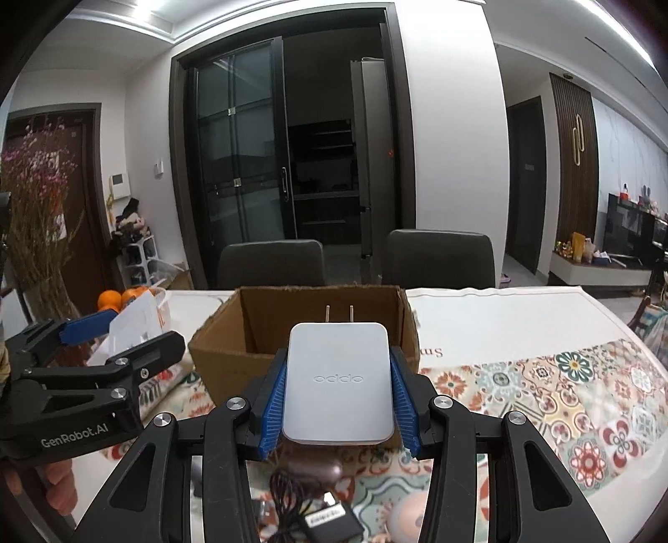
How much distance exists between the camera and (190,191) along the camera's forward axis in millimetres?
1514

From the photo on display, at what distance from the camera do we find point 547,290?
56.5 centimetres

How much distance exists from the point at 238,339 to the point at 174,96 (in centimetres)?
187.6

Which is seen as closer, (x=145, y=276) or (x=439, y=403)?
(x=439, y=403)

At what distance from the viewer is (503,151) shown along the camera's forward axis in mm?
1094

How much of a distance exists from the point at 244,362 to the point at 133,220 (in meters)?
1.975

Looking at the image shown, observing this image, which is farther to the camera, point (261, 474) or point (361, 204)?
point (361, 204)

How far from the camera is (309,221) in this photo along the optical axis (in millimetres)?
3336

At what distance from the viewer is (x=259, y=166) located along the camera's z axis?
56.27 inches

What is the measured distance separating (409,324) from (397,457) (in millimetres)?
164

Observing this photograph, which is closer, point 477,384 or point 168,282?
point 477,384

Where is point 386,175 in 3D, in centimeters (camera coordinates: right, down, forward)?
(30.2, -69.3, 146.9)

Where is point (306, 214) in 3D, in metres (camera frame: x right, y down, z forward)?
(-0.421, -0.964, 3.304)

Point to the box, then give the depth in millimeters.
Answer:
(234, 359), 213 millimeters

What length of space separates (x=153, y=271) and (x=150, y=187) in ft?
2.078

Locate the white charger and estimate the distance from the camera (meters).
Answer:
(339, 384), 0.095 meters

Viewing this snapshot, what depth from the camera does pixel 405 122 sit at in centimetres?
112.3

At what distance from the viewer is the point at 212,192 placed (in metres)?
1.529

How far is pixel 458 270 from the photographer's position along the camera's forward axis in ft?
2.486
